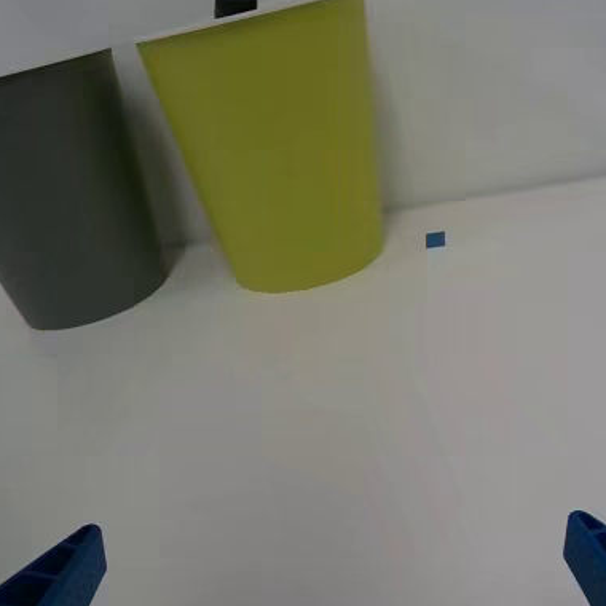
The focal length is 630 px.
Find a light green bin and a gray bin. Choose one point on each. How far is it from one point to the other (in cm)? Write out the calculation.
Light green bin: pixel (283, 145), depth ≈ 50.7 cm
Gray bin: pixel (59, 195), depth ≈ 54.6 cm
Difference in the image plane ≈ 20.2 cm
Depth difference = 54.6 - 50.7 = 3.9 cm
Straight-line distance = sqrt(difference in the image plane^2 + depth difference^2) = sqrt(20.2^2 + 3.9^2) = 20.6 cm
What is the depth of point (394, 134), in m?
0.675
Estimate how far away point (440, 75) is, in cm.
63.7
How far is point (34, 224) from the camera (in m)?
0.552
